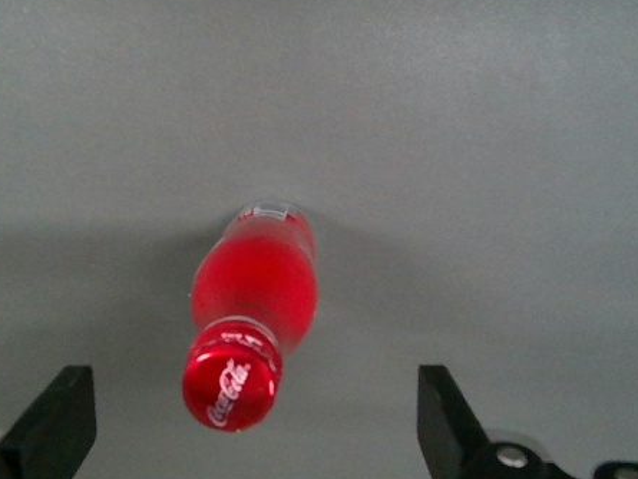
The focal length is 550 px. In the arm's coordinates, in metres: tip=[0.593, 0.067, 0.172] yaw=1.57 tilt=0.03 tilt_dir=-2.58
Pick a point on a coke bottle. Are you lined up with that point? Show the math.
Coke bottle: pixel (251, 316)
Where the gripper would land: (250, 375)
Error right in the image ≈ -0.001 m
Error up in the image ≈ 0.011 m
Image right, in the arm's axes = (cos(yaw), sin(yaw)) = (cos(1.57), sin(1.57)) = (0.001, 1.000)
Image up, in the arm's axes = (-sin(yaw), cos(yaw)) = (-1.000, 0.001)
Move = error right * image right + error up * image up = -0.001 * (0.001, 1.000) + 0.011 * (-1.000, 0.001) = (-0.011, -0.001) m
Target = tip + move = (0.593, 0.067) + (-0.011, -0.001) = (0.582, 0.066) m
Length of the move = sqrt((-0.011)^2 + (-0.001)^2) = 0.011 m
Lined up (within 0.02 m)? 0.011 < 0.02, so yes
